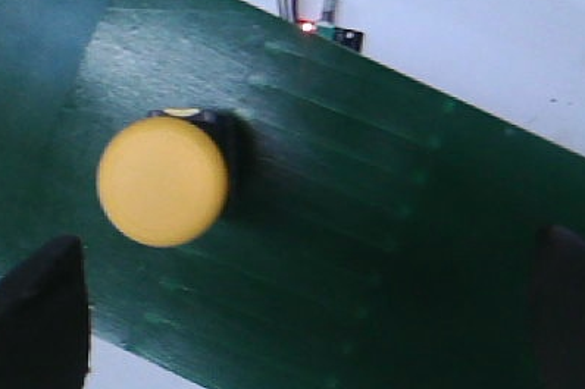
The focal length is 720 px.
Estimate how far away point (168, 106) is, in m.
0.287
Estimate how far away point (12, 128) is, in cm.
28.6
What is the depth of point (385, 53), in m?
0.355
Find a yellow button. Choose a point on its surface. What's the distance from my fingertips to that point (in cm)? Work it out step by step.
Where the fingertips would meet: pixel (325, 288), depth ≈ 11.7 cm
Yellow button: pixel (162, 179), depth ≈ 18.9 cm
Forward = object depth - fingertip depth = 18.9 - 11.7 = 7.2 cm
Right of the fingertips ≈ -4.1 cm
Down from the fingertips ≈ -0.8 cm
Distance = √(forward² + right² + down²) = √(7.2² + (-4.1)² + (-0.8)²) = 8.3 cm
